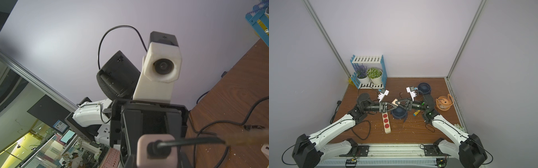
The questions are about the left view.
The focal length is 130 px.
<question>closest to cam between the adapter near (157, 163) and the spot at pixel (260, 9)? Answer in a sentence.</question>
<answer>The adapter near (157, 163) is nearer.</answer>
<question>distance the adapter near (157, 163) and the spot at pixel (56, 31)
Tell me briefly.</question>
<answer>Somewhere around 0.76 m.</answer>
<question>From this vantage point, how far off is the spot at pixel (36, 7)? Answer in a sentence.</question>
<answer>I'd say 0.66 m.</answer>
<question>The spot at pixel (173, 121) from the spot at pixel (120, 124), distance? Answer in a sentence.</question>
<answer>The distance is about 0.06 m.</answer>
